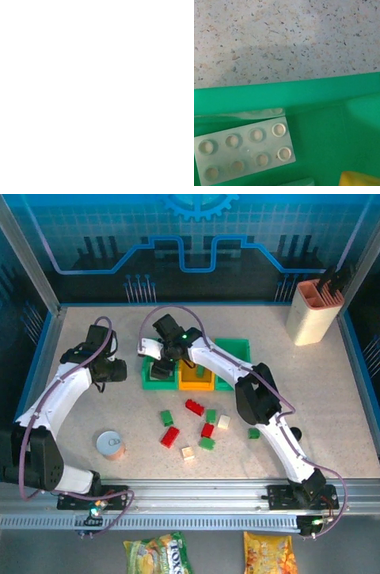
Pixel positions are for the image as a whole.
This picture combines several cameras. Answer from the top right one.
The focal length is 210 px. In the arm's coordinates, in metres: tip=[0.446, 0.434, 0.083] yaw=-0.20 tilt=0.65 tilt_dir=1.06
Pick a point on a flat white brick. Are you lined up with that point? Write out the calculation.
Flat white brick: at (242, 151)
Going straight down, the gripper lands at: (243, 168)
Error right in the image ≈ -0.001 m
Error up in the image ≈ 0.011 m
Image right, in the arm's axes = (cos(yaw), sin(yaw)) = (cos(-0.20), sin(-0.20)) = (0.980, -0.199)
Image up, in the arm's axes = (-sin(yaw), cos(yaw)) = (0.199, 0.980)
Move = error right × image right + error up × image up = -0.001 × (0.980, -0.199) + 0.011 × (0.199, 0.980) = (0.001, 0.011) m
New position = tip + move = (0.446, 0.434) + (0.001, 0.011) = (0.447, 0.445) m
Distance to move = √(0.001² + 0.011²) = 0.011 m
Lined up (within 0.02 m)? 0.011 < 0.02, so yes
